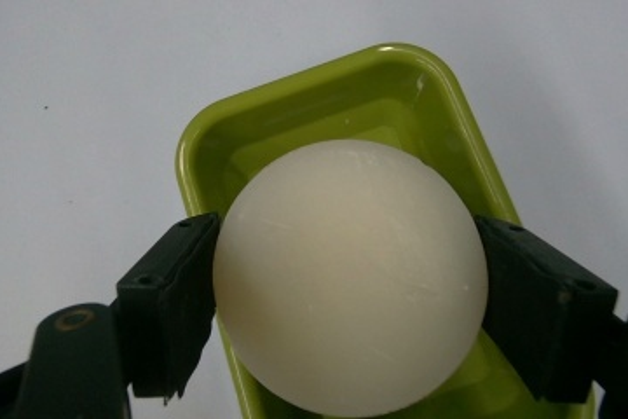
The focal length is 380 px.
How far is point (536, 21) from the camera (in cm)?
15.6
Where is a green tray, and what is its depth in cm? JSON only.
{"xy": [382, 96], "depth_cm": 13.3}
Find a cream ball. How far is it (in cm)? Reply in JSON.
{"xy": [351, 264], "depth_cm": 7.6}
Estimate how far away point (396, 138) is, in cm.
14.1
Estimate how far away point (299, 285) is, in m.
0.077
